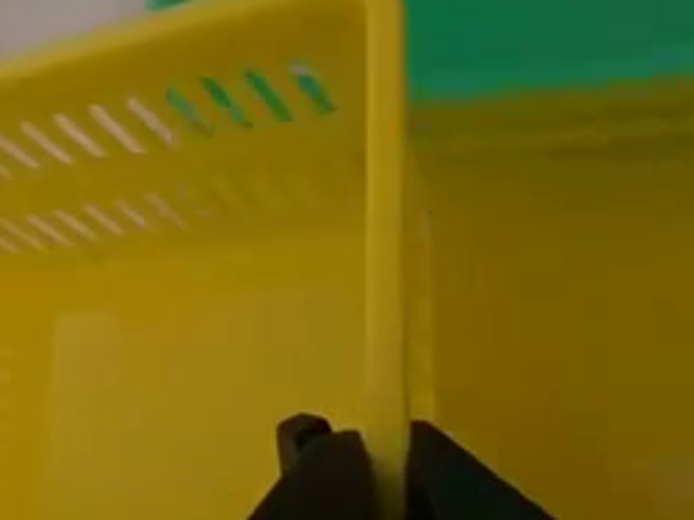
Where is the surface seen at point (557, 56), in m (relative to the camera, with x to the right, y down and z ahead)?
(0.052, -0.050, 0.230)

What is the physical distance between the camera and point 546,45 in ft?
0.761

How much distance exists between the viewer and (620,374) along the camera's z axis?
0.728 feet

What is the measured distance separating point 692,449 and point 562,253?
0.057m

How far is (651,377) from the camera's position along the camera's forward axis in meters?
0.219

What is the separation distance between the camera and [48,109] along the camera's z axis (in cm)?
14.6

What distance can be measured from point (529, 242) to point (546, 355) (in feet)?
0.096

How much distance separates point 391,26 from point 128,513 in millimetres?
116

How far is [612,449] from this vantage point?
8.75 inches

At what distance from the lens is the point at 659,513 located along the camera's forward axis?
0.217 metres

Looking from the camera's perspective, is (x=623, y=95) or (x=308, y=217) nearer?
(x=308, y=217)

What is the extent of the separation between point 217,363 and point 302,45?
2.83 inches

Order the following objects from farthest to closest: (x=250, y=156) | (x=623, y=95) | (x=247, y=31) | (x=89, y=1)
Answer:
1. (x=89, y=1)
2. (x=623, y=95)
3. (x=250, y=156)
4. (x=247, y=31)

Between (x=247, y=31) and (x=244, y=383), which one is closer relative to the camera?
(x=247, y=31)

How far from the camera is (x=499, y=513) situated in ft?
0.261

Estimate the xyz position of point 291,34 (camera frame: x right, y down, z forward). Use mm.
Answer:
(-8, -31, 127)

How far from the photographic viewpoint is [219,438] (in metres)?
0.173

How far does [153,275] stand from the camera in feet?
0.615

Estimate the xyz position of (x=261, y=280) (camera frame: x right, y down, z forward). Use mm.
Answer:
(-17, 4, 175)

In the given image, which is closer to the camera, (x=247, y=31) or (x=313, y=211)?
(x=247, y=31)

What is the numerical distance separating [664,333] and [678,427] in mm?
23

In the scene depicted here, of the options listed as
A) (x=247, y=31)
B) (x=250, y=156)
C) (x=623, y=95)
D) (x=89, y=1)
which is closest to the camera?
(x=247, y=31)
